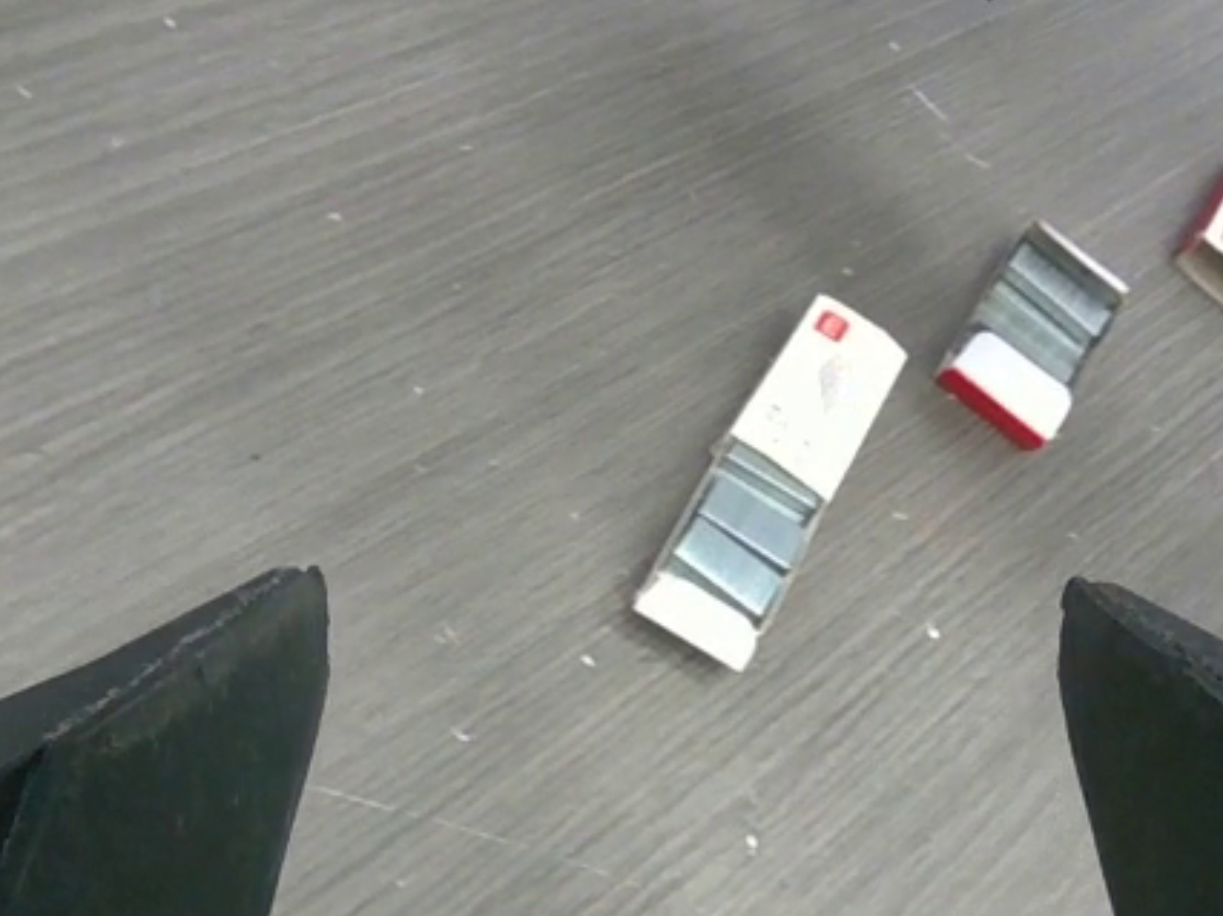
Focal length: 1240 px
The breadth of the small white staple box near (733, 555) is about 3.1 cm.
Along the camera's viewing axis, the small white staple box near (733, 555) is 30.0 cm out.
